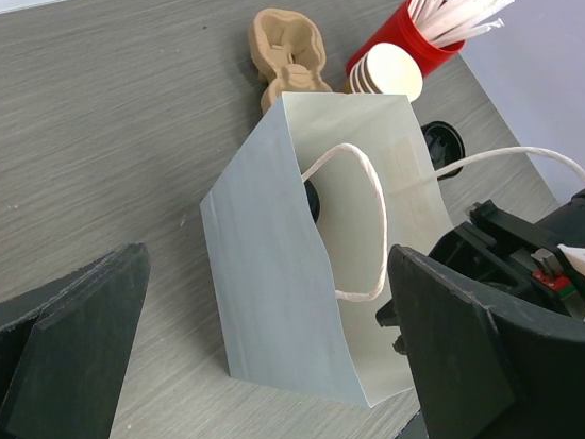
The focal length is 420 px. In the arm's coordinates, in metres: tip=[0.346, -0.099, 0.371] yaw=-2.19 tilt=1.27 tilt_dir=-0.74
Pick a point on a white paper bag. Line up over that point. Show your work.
White paper bag: at (293, 338)
Spot straight below the gripper: (150, 326)
Offset right in the image ≈ 0.085 m
Offset up in the image ≈ -0.021 m
Image right, in the arm's axes = (cos(yaw), sin(yaw)) = (cos(-2.19), sin(-2.19)) = (-0.580, -0.814)
Image up, in the arm's axes = (-sin(yaw), cos(yaw)) = (0.814, -0.580)
Move = offset right · image right + offset up · image up = 0.085 · (-0.580, -0.814) + (-0.021) · (0.814, -0.580) = (-0.066, -0.057) m
New position = tip + move = (0.346, -0.099) + (-0.066, -0.057) = (0.280, -0.156) m
Distance to move = √((-0.066)² + (-0.057)²) = 0.087 m
Lined up already (within 0.02 m)? 0.087 ≥ 0.02, so no
